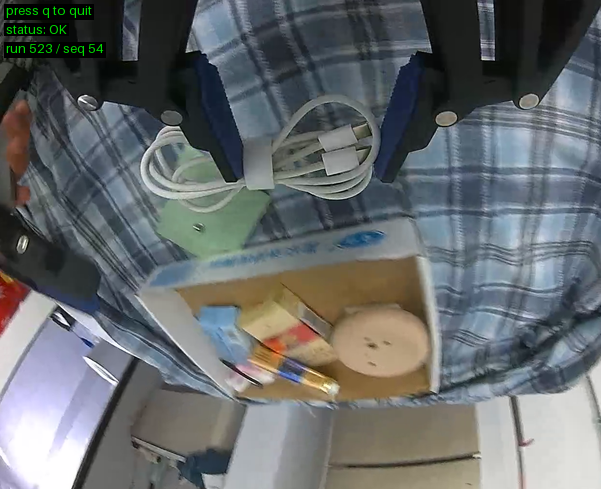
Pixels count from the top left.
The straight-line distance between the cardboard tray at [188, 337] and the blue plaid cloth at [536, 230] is 0.339 m.
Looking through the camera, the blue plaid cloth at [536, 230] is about 0.169 m away.
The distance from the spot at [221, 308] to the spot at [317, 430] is 1.411 m.
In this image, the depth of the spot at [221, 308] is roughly 0.279 m.
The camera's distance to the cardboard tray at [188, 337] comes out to 0.293 m.
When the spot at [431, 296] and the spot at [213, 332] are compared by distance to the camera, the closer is the spot at [431, 296].
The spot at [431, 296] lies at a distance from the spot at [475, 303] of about 0.089 m.
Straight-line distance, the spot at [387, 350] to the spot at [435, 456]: 0.842 m.
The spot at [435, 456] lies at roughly 0.704 m from the camera.
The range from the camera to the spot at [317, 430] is 1.345 m.
